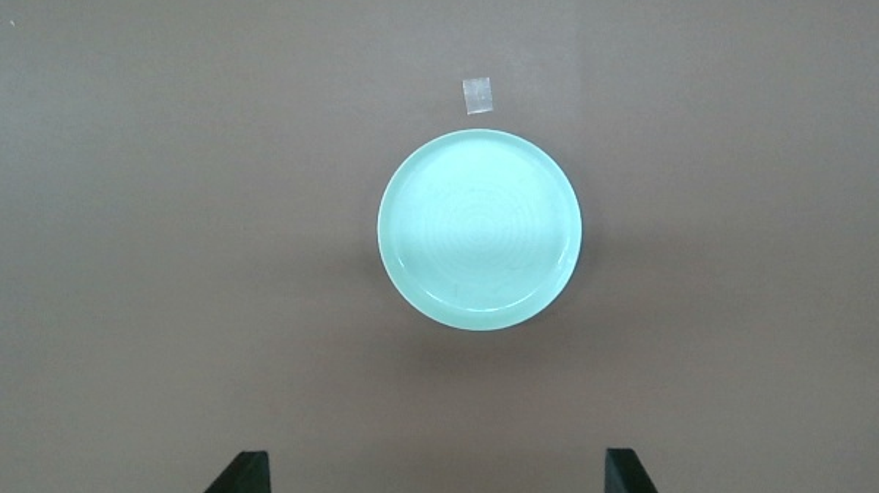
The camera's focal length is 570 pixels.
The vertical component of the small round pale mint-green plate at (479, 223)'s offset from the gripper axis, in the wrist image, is 0.053 metres up.
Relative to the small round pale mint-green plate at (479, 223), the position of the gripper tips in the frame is lower.
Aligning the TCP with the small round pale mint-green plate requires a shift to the right.
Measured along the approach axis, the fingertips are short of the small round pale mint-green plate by 0.370 metres.
